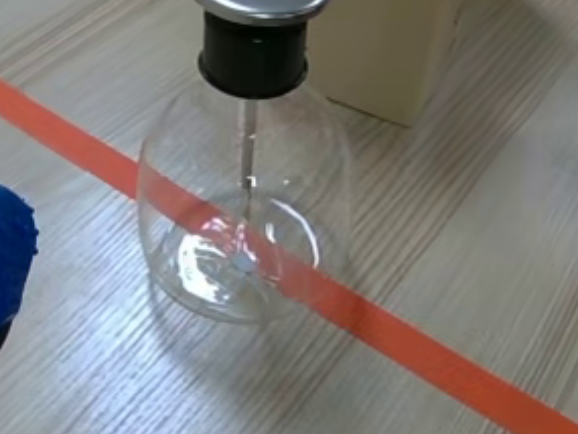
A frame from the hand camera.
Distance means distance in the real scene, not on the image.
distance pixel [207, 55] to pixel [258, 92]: 0.02 metres
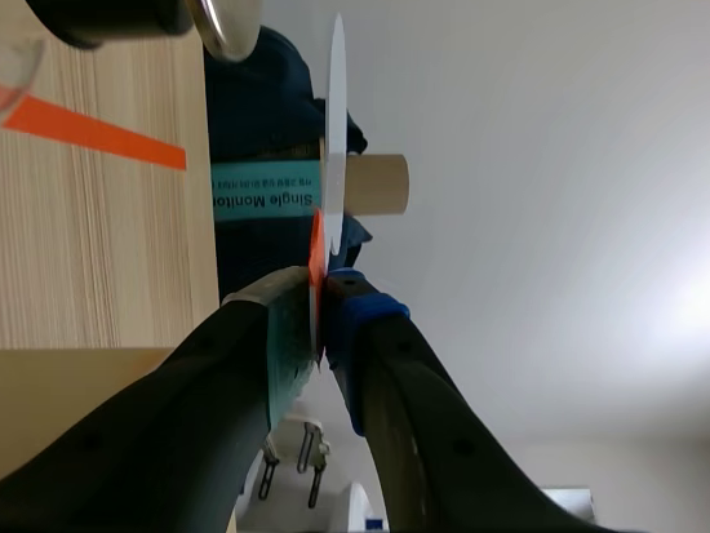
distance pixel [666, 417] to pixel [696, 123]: 1.47 metres
